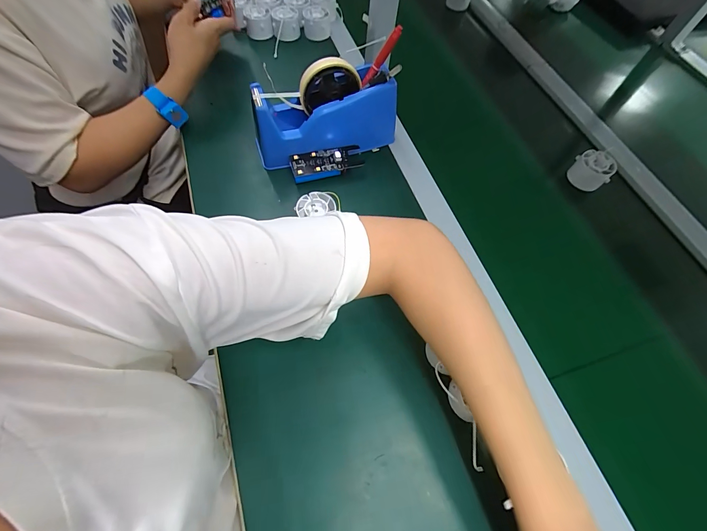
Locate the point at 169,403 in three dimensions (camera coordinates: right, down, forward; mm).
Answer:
(-110, 82, 193)

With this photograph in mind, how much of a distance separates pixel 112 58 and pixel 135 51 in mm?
72

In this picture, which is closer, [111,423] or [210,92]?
[111,423]

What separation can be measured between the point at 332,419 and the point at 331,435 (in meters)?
0.015

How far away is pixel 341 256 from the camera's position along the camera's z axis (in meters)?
0.237

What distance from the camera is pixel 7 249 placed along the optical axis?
0.146 metres

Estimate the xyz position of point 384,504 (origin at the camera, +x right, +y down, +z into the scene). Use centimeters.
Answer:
(2.9, 22.0, 29.8)

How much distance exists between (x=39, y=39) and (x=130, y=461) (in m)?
0.491

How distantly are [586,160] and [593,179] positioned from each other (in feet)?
0.097

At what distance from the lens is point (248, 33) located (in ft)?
1.921

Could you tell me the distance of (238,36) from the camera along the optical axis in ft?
1.864

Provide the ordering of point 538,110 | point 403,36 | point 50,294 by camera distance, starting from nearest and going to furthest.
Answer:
1. point 50,294
2. point 403,36
3. point 538,110

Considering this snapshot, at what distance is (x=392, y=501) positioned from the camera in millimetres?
300

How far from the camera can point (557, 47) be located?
2.798 feet

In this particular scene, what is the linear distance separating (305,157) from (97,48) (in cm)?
30.9

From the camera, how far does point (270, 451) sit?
1.022 ft

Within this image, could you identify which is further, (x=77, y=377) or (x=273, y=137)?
(x=273, y=137)

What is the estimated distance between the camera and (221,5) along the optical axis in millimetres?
454

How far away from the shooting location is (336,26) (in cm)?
61.6

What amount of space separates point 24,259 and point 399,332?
0.310 m

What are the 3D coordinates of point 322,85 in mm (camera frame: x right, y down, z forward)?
(-40, -232, 416)

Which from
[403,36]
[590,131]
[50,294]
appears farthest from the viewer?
[590,131]

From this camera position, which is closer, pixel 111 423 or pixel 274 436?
pixel 111 423
